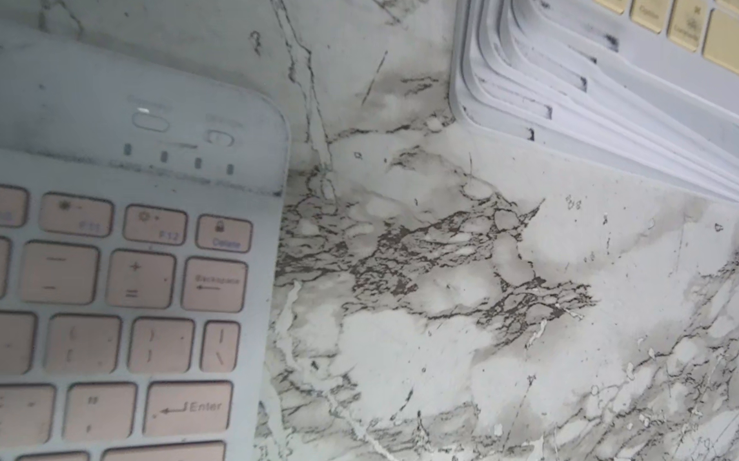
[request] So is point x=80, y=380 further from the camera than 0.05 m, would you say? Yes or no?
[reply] yes
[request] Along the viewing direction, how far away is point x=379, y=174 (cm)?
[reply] 15.6 cm
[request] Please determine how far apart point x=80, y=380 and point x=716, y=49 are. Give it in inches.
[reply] 8.9 in
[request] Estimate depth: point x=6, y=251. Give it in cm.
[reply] 12.5 cm
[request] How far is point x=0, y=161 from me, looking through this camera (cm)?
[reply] 12.4 cm
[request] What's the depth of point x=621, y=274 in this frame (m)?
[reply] 0.197 m
